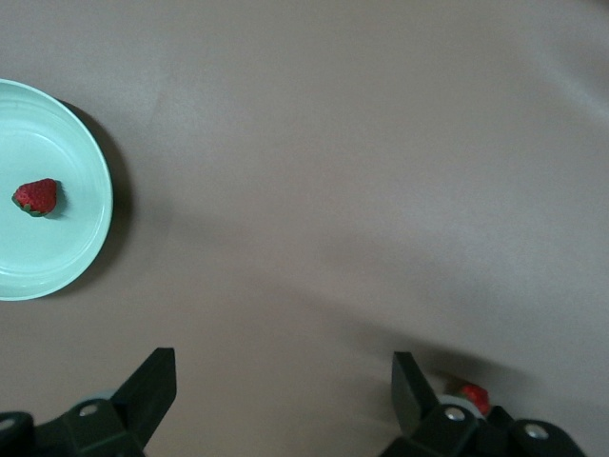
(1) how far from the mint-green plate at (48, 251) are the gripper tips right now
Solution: 31.0 centimeters
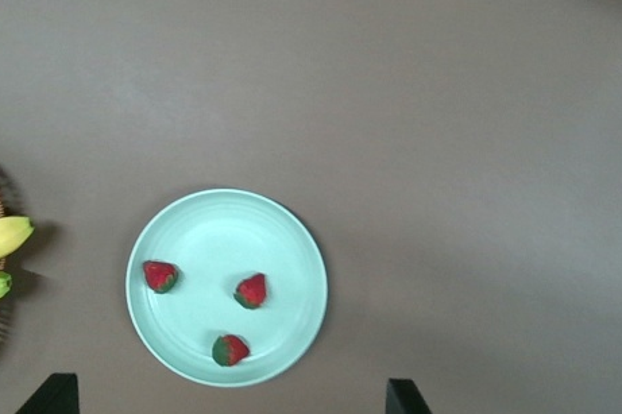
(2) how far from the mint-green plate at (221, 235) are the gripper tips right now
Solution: 37.5 centimeters
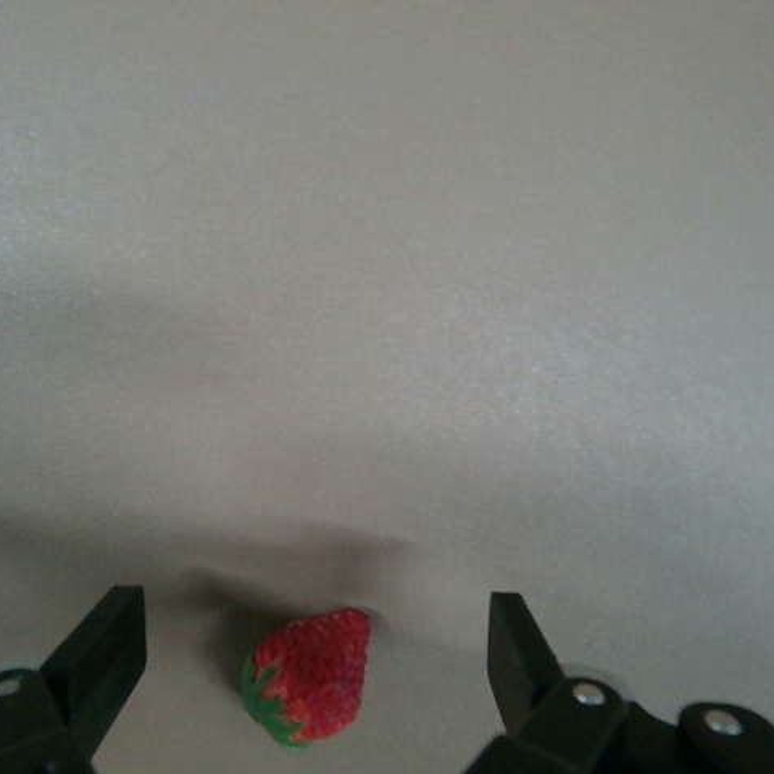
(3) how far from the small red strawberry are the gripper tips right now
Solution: 1.3 centimeters
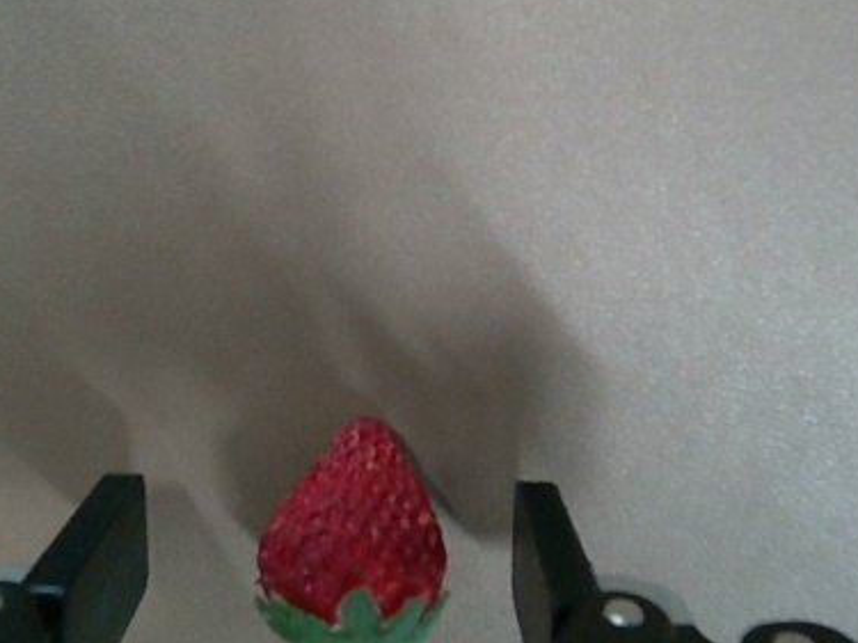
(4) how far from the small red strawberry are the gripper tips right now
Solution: 3.4 centimeters
